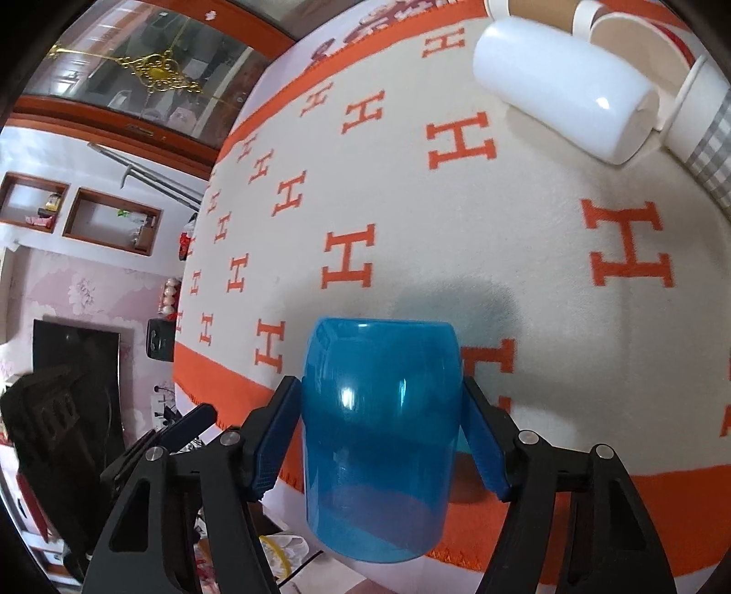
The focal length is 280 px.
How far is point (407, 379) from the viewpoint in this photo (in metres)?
0.09

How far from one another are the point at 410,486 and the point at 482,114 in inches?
8.47

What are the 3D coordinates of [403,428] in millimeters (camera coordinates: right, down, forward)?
(9, 39, 89)

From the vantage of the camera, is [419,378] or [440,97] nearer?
[419,378]

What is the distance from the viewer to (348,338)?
0.322ft

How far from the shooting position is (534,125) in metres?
0.12

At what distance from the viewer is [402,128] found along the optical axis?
185 mm

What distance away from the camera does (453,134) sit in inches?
6.20

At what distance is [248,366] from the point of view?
0.26 metres

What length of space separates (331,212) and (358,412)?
0.17m

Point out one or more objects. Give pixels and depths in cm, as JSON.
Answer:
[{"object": "translucent blue cup", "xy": [382, 439], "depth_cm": 8.8}]

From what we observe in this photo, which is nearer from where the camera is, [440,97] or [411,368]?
[411,368]

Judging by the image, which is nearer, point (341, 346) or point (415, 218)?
point (341, 346)

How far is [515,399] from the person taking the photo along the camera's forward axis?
119 mm

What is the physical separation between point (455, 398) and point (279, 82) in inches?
24.53

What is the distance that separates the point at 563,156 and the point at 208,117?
1.44m

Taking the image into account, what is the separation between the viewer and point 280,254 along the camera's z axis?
0.818 ft

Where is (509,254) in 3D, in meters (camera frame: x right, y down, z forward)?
(0.068, -0.031, 0.131)
